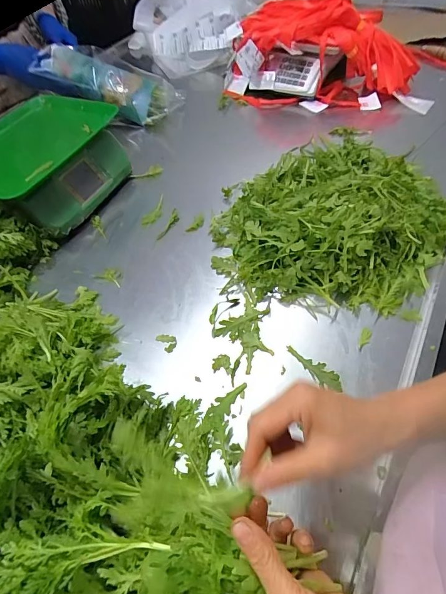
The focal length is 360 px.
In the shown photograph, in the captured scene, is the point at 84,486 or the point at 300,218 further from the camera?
the point at 300,218

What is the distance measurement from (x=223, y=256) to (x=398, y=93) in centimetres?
57.5

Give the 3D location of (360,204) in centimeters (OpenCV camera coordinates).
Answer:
(20.4, -13.7, 53.1)

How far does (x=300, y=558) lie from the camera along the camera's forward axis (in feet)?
0.89

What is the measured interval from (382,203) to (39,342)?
0.51 metres

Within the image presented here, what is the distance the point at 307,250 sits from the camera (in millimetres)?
508

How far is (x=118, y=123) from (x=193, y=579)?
0.83 m

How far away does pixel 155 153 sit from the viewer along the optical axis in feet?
2.81

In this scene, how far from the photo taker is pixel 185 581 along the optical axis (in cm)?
24.3

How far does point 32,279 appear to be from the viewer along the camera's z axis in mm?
576

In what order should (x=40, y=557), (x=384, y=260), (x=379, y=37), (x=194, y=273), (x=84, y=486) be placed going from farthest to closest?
1. (x=379, y=37)
2. (x=194, y=273)
3. (x=384, y=260)
4. (x=84, y=486)
5. (x=40, y=557)

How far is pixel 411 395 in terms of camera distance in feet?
0.93

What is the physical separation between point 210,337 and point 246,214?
0.22 meters

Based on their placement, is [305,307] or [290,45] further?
[290,45]

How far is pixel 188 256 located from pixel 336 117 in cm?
52.3

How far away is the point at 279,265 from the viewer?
20.83 inches

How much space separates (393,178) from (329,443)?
0.49 meters

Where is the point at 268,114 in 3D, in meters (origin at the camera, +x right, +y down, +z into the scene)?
(0.107, -0.430, 0.843)

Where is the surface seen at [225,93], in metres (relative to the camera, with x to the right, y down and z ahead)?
(0.005, -0.476, 0.836)

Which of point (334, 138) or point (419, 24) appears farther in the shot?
point (419, 24)

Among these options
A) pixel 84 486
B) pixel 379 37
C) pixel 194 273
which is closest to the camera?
pixel 84 486

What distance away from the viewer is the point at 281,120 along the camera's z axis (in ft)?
2.81

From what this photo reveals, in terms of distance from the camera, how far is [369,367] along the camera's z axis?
0.44m
